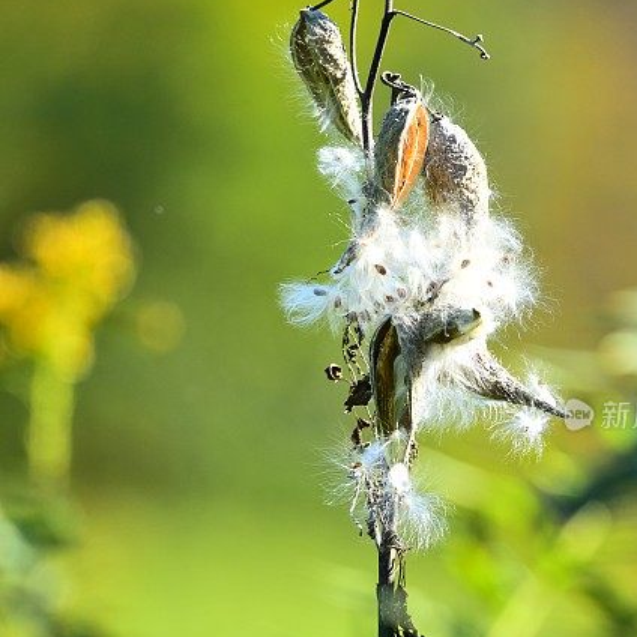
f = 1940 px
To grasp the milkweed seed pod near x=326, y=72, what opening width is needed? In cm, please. About 2.8 centimetres, judging by the image.
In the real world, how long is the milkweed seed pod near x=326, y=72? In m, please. 0.079 metres end to end.
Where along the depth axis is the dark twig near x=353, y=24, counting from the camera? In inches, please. 42.9 inches from the camera.
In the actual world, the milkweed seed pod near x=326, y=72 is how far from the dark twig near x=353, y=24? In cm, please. Roughly 3.3 centimetres in a straight line.
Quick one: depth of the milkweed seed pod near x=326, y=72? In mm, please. Roughly 1082 millimetres from the viewpoint.
